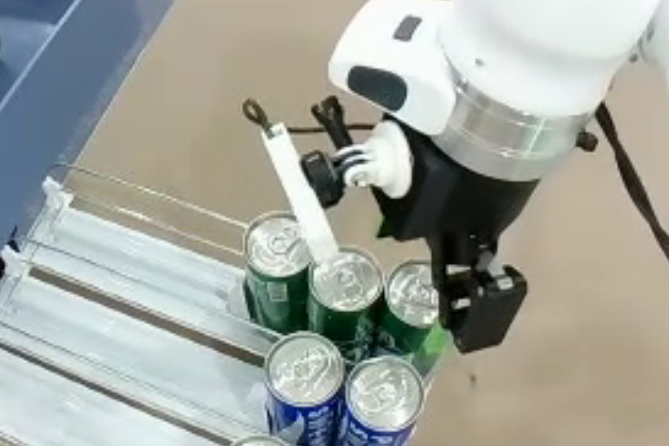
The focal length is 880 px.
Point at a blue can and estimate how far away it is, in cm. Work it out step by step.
Position in the image: (305, 371)
Edge pixels: (268, 394), (341, 394)
Size in pixels = 341 - 268 = 73 px
Real size ≈ 4.7 cm
Distance from the camera = focal length × real size / size in pixels = 880 × 4.7 / 73 = 56.7 cm
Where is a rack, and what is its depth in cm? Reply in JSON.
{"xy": [109, 363], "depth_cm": 72.8}
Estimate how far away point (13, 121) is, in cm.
50.9
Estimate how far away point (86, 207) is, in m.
0.801
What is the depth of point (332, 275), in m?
0.595
